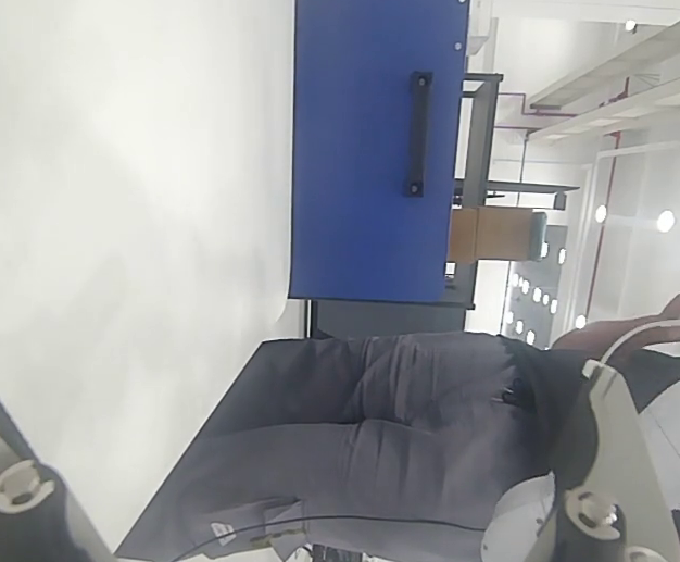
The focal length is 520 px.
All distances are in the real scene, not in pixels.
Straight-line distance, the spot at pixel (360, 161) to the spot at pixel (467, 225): 26.2 cm.
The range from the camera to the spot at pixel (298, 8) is 57.1 cm.
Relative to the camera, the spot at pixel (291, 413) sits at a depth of 91.2 cm.
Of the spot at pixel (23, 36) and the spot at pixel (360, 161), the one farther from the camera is the spot at pixel (360, 161).
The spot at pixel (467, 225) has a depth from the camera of 81.0 cm.
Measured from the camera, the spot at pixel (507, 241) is 81.2 cm away.
